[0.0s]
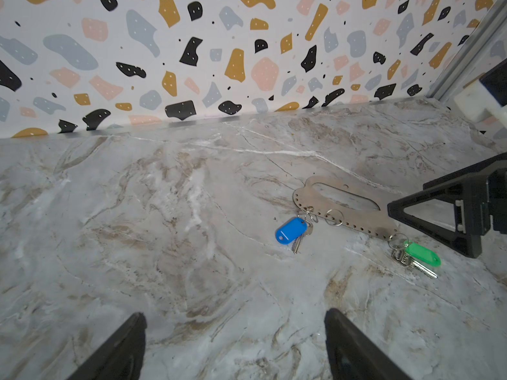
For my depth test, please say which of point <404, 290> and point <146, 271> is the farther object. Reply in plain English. Between point <404, 290> and point <146, 271>, the object deeper in the scene is point <404, 290>.
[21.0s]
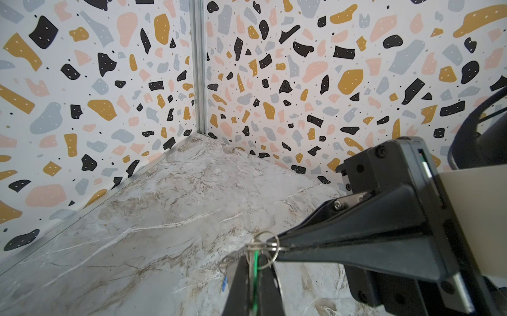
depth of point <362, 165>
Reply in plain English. Point <362, 165> appears at a camera distance of 13.0 centimetres.
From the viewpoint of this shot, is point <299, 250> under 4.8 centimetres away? no
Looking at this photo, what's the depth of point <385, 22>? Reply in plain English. In this image, the depth of point <385, 22> is roughly 41.1 centimetres.
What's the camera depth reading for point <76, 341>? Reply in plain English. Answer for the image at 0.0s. The distance between the lens and point <76, 341> is 18.5 centimetres.
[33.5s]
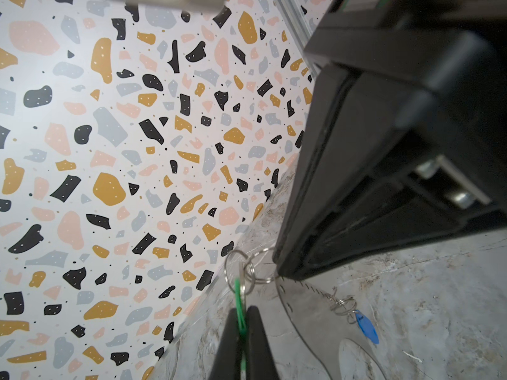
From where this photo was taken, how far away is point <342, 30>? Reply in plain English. The z-distance from the camera to point <342, 30> is 7.6 centimetres.
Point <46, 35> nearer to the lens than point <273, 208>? yes
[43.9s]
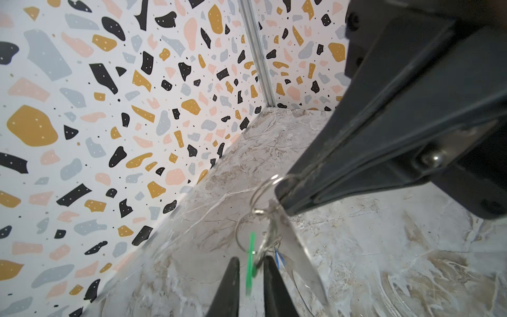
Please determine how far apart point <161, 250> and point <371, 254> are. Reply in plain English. The direct distance between point <161, 250> and point <371, 254> works out to 47.1 centimetres.
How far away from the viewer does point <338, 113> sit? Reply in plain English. As far as I can tell, point <338, 113> is 6.8 centimetres from the camera.
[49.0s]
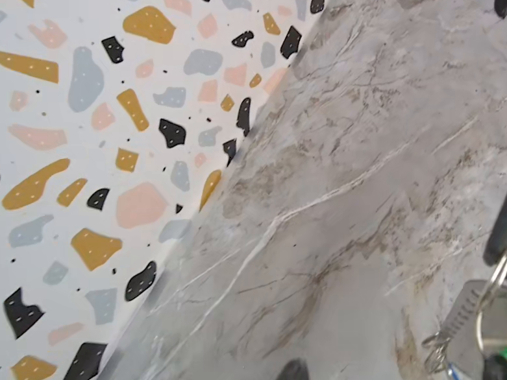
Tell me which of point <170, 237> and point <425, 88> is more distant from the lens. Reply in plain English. Out of point <170, 237> and point <425, 88>, the one further from the camera is point <170, 237>.
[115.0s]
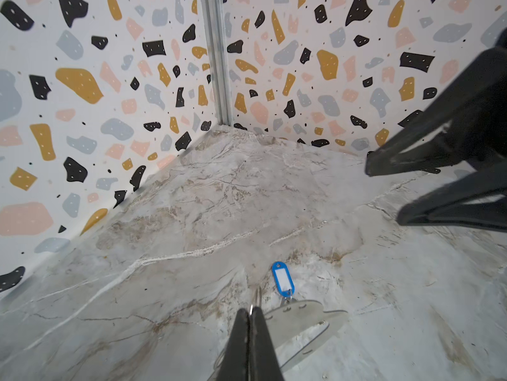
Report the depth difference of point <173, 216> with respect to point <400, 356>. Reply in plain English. Seen from the camera, point <173, 216> lies further off than point <400, 356> by about 14.8 centimetres.
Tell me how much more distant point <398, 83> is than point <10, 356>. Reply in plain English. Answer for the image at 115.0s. The camera's distance to point <398, 83> is greater than its distance to point <10, 356> by 22.2 centimetres.
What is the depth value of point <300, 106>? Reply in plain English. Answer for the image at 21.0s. The depth at point <300, 106> is 58.2 centimetres.
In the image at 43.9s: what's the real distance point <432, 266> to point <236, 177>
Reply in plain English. The straight-line distance between point <432, 266> and point <236, 177> is 43.7 centimetres.
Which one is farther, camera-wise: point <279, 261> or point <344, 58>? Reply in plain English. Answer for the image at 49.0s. Of point <279, 261> and point <344, 58>, the more remote from the camera is point <344, 58>.
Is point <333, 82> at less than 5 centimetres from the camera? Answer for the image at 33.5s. no
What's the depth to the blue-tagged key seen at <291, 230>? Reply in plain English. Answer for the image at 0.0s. The camera is separated from the blue-tagged key seen at <291, 230> by 29.5 centimetres.
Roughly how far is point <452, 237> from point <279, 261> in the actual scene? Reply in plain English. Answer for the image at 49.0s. The estimated distance from point <279, 261> to point <452, 237> is 19.9 centimetres.
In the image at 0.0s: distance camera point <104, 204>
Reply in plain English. The range from the camera to point <104, 204> is 27.6 centimetres.
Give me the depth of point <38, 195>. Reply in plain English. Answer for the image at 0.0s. The distance between the lens and point <38, 195> is 26.7 centimetres.
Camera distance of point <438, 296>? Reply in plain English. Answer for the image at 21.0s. Measured from the camera, point <438, 296> is 9.9 centimetres away.
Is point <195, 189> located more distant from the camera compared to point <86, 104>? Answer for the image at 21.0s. yes
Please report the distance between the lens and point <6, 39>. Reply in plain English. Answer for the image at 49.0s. Looking through the camera, point <6, 39> is about 49.7 centimetres away.
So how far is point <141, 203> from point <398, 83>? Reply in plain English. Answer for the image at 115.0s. The straight-line distance between point <141, 203> and point <398, 83> is 56.0 centimetres.
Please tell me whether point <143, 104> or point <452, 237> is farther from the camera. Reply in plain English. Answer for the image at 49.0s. Of the pair point <143, 104> and point <452, 237>, the one farther out is point <143, 104>.
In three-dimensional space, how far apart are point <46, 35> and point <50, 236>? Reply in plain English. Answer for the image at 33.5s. The 3D distance between point <46, 35> and point <50, 236> comes to 34.3 centimetres.
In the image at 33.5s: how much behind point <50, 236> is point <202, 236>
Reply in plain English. The front-to-back separation from point <50, 236> back to point <202, 236> is 17.9 centimetres.
